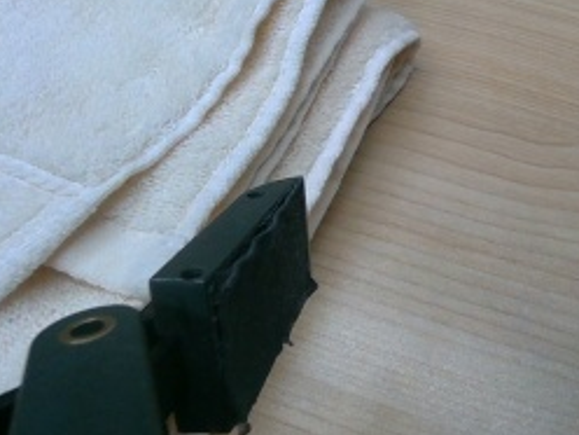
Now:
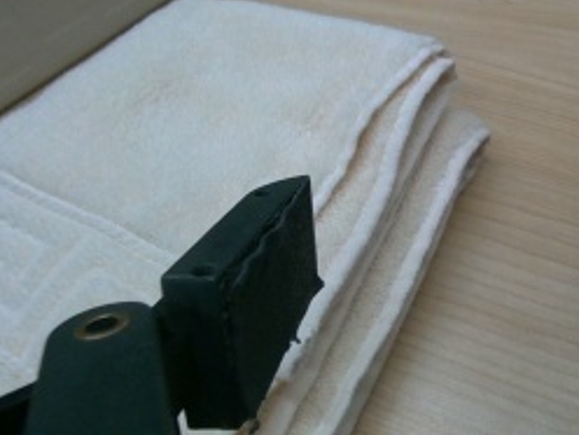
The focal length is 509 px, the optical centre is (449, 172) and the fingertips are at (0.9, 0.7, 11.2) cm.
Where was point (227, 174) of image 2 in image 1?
[98, 72]
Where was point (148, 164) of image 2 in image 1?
out of view
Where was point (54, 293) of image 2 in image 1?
out of view
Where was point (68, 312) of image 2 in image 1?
out of view
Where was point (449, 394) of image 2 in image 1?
[363, 316]
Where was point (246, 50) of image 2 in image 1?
out of view
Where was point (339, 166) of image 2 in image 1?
[232, 63]
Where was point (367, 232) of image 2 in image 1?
[262, 134]
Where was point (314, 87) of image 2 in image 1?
out of view
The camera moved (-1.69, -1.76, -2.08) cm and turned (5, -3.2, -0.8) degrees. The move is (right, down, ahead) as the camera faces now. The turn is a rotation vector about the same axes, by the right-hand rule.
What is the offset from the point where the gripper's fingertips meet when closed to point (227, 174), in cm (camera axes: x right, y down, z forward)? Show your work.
Match in image 1: (98, 72)
Lens distortion: small
Corrected for the turn = (98, 72) rotated by (-5, 3.2, 0.8) degrees = (144, 116)
Disparity in x = 144 - 227 = -83 px
Pixels from centre = 144 - 449 = -305 px
Depth = (focal length × move right - pixels from centre × move ahead) / disparity = (509 × (-1.69) - (-305) × (-2.08)) / (-83) = (-860.21 - 634.4) / (-83) = -1494.61 / (-83) = 18.0 cm
Right of the camera = (x - centre x) × depth / focal length = (227 - 449) × 18.0 / 509 = -7.9 cm
Down from the camera = (y - centre y) × depth / focal length = (174 - 172) × 18.0 / 509 = 0.1 cm
Offset = (right, down, depth) - fingertips = (-7.9, 0.1, 18.0) - (0.9, 0.7, 11.2) = (-8.8, -0.6, 6.8) cm
Between the fingers? no
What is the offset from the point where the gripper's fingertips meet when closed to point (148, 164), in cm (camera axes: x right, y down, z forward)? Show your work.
Match in image 1: out of view, so can't triangulate
Estimated depth ≈ 17.5 cm
Right of the camera = (x - centre x) × depth / focal length = (148 - 449) × 17.5 / 509 = -10.3 cm
Down from the camera = (y - centre y) × depth / focal length = (164 - 172) × 17.5 / 509 = -0.3 cm
Offset = (right, down, depth) - fingertips = (-10.3, -0.3, 17.5) - (0.9, 0.7, 11.2) = (-11.2, -1.0, 6.3) cm
Between the fingers? no
